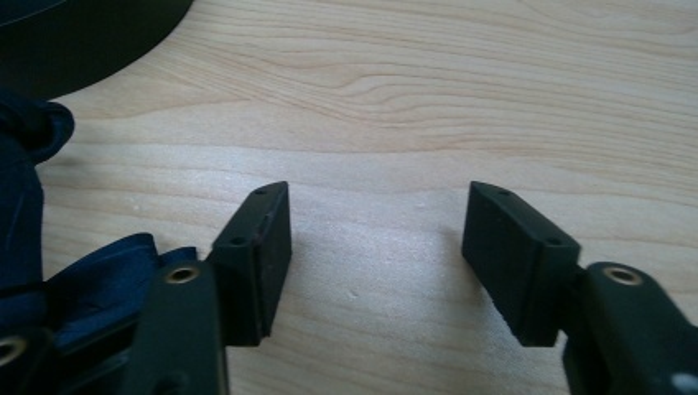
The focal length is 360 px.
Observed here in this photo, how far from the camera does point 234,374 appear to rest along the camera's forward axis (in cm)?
9.2

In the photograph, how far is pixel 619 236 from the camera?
0.111 m

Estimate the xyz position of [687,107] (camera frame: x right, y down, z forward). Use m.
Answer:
(0.130, -0.034, 0.137)

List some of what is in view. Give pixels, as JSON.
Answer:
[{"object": "bow tie", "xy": [111, 280]}]

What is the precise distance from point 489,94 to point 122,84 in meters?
0.146

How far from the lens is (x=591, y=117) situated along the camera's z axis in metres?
0.135

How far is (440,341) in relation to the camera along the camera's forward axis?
9.6cm

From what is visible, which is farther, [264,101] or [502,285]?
[264,101]

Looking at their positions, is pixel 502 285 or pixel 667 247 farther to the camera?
pixel 667 247

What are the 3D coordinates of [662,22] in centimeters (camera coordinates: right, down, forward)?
(14.3, -8.0, 16.2)

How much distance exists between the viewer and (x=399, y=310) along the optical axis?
0.100m

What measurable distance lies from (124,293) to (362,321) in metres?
0.060

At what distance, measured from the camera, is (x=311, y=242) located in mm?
110

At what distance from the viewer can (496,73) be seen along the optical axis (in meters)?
0.146

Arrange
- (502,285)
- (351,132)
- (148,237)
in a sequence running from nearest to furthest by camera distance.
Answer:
(502,285), (148,237), (351,132)

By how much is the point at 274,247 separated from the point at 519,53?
0.447 ft

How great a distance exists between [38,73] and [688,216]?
0.229 meters

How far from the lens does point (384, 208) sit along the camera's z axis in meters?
0.116
